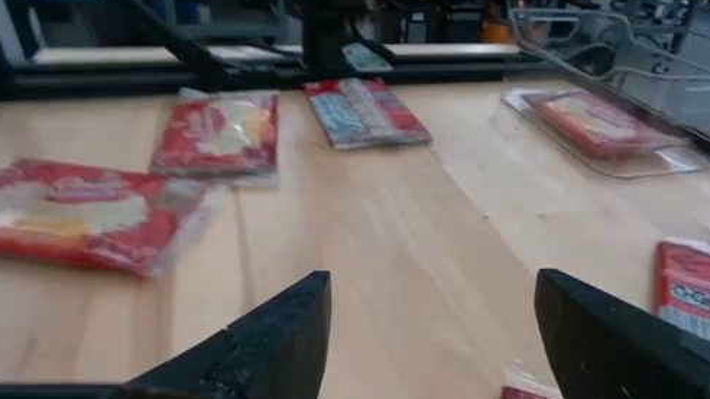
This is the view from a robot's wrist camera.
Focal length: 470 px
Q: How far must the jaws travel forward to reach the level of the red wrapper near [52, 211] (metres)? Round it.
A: about 0.20 m
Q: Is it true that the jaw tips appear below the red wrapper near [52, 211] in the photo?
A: yes
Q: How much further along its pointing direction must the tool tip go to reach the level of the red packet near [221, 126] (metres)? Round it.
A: about 0.34 m
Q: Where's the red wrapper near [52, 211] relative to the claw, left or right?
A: left
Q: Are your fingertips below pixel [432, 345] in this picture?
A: no
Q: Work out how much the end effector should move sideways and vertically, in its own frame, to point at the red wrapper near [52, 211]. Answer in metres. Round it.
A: 0.24 m left, 0.06 m down
